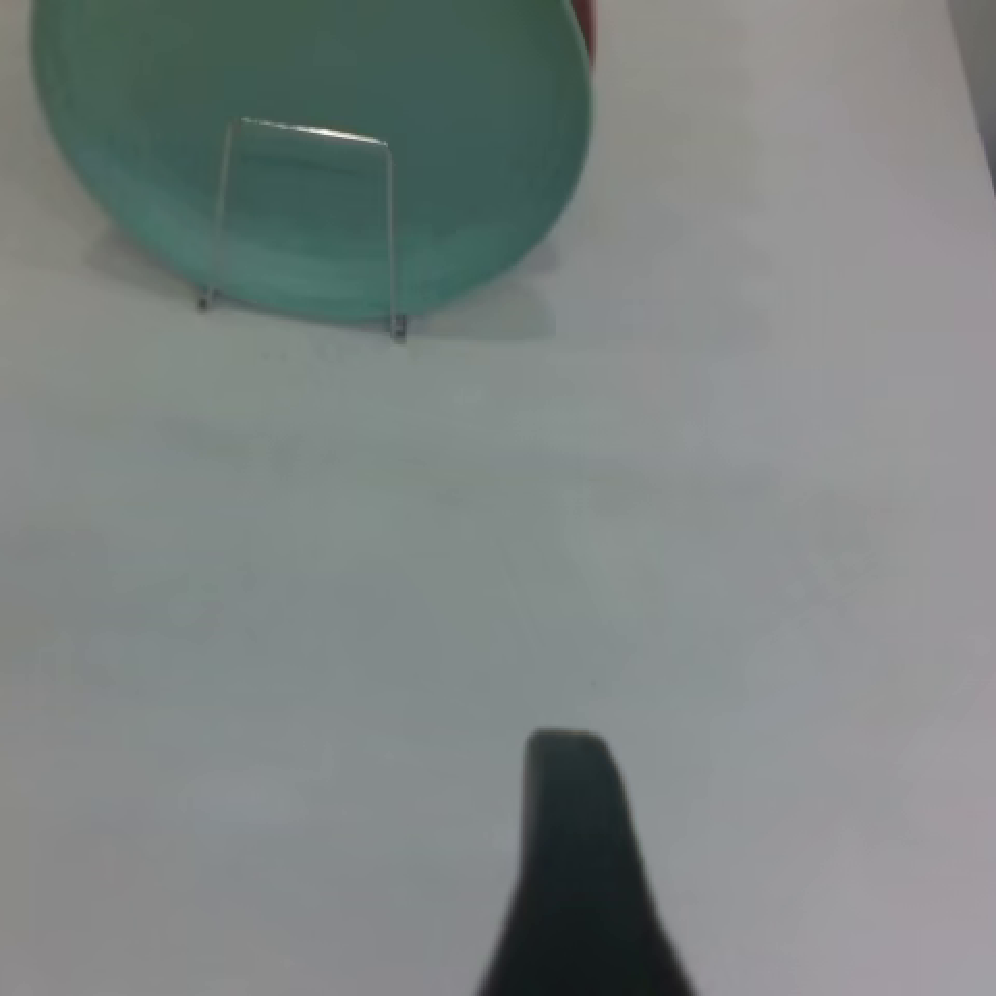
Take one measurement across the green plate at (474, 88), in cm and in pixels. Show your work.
Actual size ≈ 20.4 cm
Edges: (69, 159), (584, 159)
Apparent size = 584 - 69 = 515 px
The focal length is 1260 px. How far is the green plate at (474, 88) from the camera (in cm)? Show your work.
Distance from the camera = focal length × actual size / apparent size = 1260 × 20.4 / 515 = 49.9 cm
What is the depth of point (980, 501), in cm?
51.2
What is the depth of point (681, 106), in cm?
62.1
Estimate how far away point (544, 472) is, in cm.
50.7
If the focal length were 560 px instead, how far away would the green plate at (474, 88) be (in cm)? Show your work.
Distance from the camera = focal length × actual size / apparent size = 560 × 20.4 / 515 = 22.2 cm
